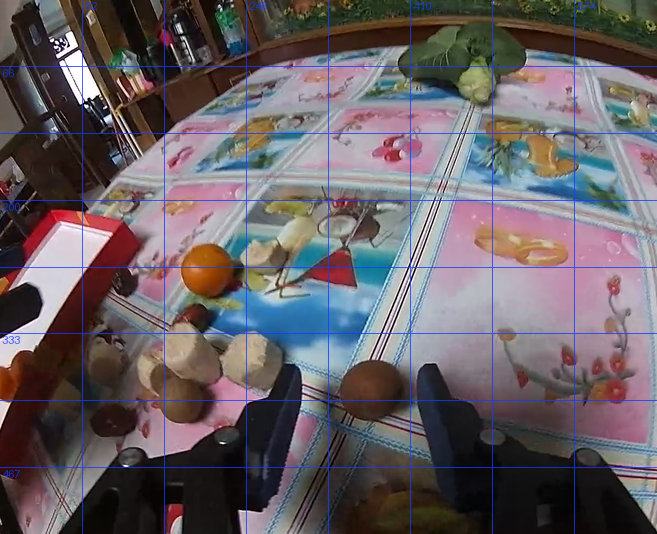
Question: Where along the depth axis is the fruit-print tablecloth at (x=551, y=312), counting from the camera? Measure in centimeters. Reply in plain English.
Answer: Estimated at 13.0 cm.

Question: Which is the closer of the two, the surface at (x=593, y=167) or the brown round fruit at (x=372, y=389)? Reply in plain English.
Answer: The brown round fruit at (x=372, y=389).

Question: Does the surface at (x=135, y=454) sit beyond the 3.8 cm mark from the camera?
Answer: Yes

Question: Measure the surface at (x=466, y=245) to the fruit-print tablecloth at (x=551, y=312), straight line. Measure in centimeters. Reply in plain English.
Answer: Around 6.0 cm, point to point.

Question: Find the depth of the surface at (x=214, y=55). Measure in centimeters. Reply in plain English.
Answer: 130.3 cm or so.

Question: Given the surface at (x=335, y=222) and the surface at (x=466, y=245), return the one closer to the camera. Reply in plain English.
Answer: The surface at (x=466, y=245) is nearer.

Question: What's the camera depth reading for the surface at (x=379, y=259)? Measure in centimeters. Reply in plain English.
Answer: The surface at (x=379, y=259) sits about 18.0 cm away.

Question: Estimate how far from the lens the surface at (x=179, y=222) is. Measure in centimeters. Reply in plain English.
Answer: The camera is 27.4 cm from the surface at (x=179, y=222).

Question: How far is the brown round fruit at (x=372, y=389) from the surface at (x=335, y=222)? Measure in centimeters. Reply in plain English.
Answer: approx 12.0 cm

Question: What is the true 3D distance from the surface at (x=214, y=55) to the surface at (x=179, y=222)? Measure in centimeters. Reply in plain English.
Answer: 148.3 cm or so.

